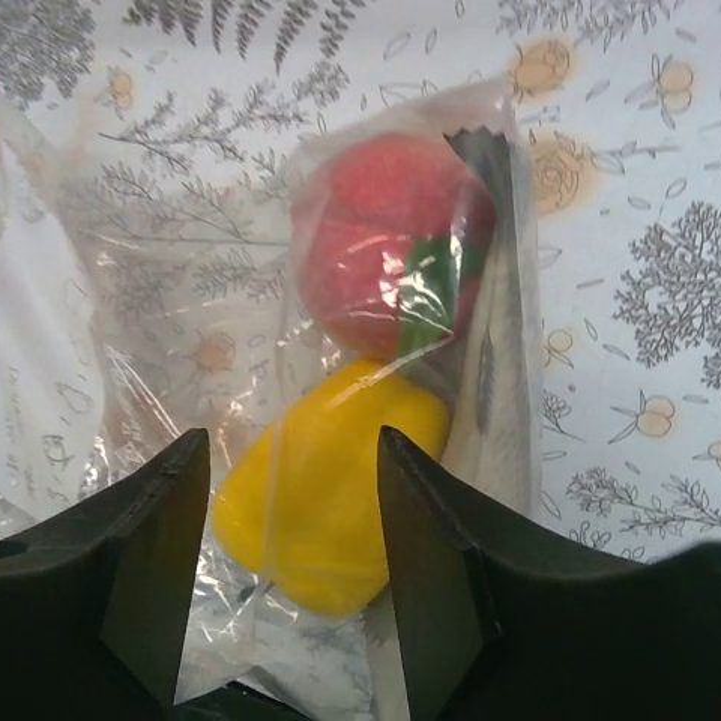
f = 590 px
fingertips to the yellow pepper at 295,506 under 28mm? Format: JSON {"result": false}
